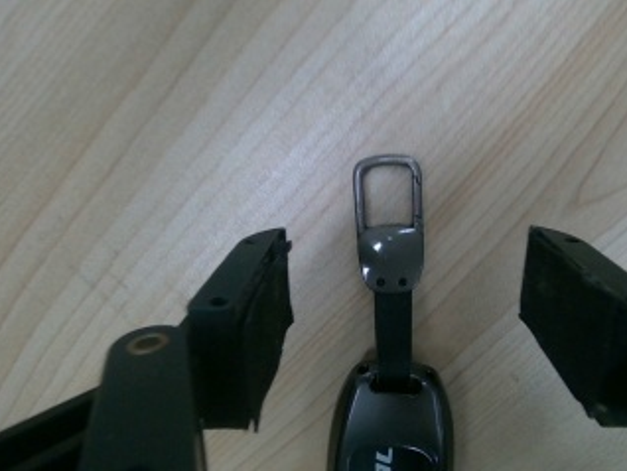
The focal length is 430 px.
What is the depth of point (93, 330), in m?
0.15
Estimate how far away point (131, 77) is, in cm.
13.9
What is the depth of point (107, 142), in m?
0.14
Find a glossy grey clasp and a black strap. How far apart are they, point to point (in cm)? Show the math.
Glossy grey clasp: at (389, 243), depth ≈ 13.2 cm
Black strap: at (393, 304), depth ≈ 13.5 cm
Difference across the image ≈ 1.9 cm
Depth difference = 13.5 - 13.2 = 0.3 cm
Total distance = √(difference across the image² + depth difference²) = √(1.9² + 0.3²) = 1.9 cm
